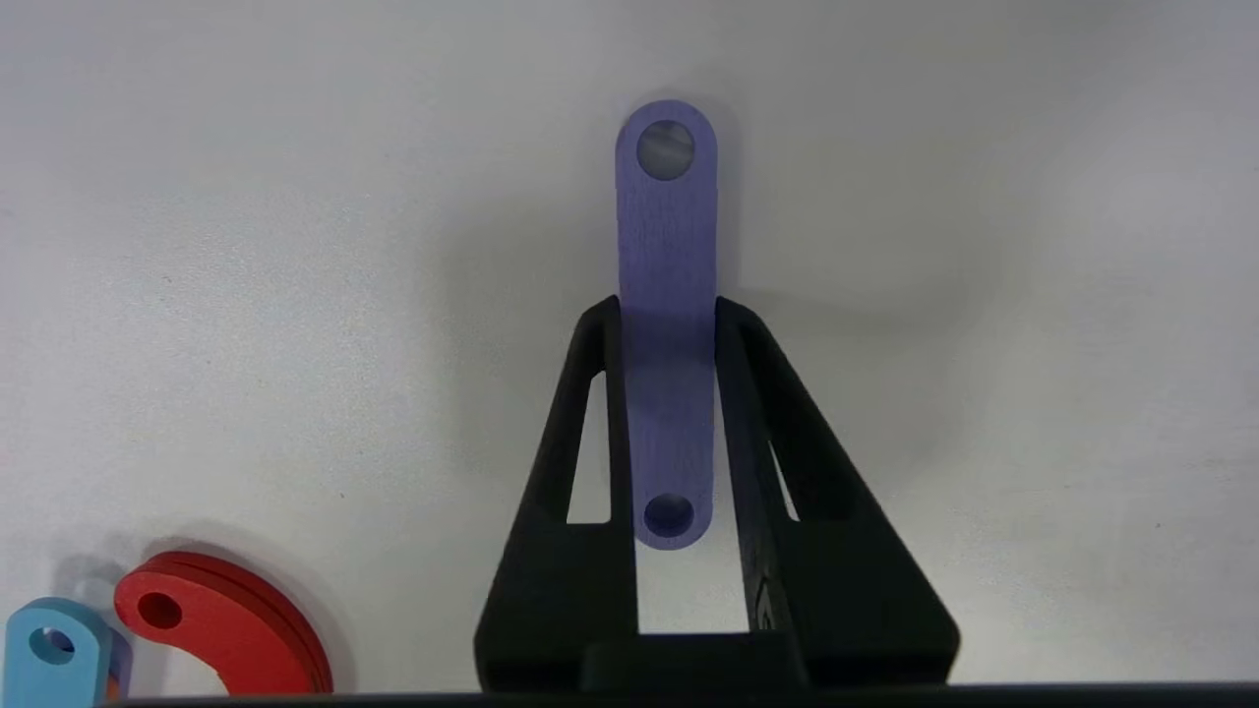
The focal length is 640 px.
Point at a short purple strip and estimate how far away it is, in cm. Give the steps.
Position in the image: (665, 245)
Edges: (666, 99), (666, 549)
Size in the image = 549 - 99 = 450 px
True size ≈ 8.1 cm
Depth = focal length · true size / size in the image = 640 · 8.1 / 450 = 11.5 cm
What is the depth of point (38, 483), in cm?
13.6
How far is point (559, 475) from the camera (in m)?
0.086
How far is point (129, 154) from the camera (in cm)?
11.5
